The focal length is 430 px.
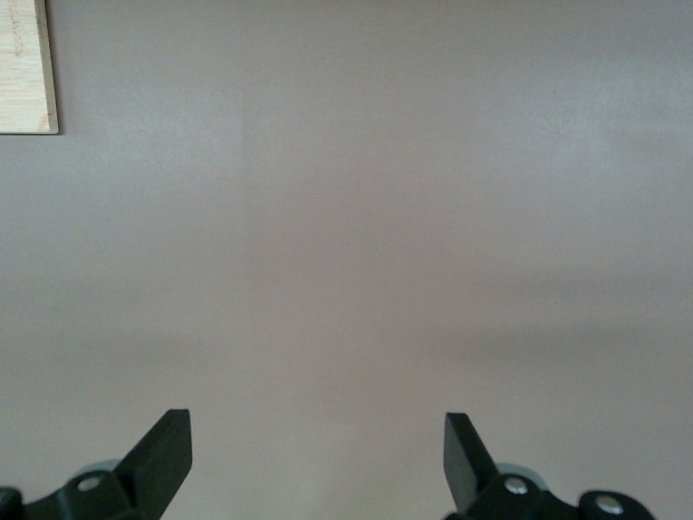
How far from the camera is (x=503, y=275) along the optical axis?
1.858 ft

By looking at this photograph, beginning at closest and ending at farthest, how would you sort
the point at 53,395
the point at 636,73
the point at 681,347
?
the point at 636,73, the point at 681,347, the point at 53,395

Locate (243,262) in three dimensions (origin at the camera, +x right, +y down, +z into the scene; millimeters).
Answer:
(-136, 4, 575)

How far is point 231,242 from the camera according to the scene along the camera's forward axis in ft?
1.872

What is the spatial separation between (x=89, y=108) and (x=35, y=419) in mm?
447

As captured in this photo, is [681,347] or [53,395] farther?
[53,395]

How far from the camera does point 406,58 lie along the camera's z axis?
0.524 m

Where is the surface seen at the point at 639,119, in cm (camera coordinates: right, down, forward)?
(36.4, -17.4, 52.8)

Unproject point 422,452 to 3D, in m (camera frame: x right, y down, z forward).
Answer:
(0.109, 0.277, 0.614)

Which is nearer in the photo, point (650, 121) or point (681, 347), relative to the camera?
point (650, 121)

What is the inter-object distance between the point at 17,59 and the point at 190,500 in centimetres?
63.6

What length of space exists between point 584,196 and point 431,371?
0.993 feet

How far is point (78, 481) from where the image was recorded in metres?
0.123

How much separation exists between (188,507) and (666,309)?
73.6 centimetres

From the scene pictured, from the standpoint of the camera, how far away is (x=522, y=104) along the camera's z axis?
0.529m

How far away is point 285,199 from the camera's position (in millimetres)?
559

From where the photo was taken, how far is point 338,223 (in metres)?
0.562

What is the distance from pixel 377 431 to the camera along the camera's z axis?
611mm

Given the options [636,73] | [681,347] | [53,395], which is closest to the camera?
[636,73]

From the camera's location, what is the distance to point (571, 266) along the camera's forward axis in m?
0.561

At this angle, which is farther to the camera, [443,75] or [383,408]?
[383,408]

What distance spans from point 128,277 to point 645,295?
2.271 feet

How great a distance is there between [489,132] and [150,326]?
1.696 ft
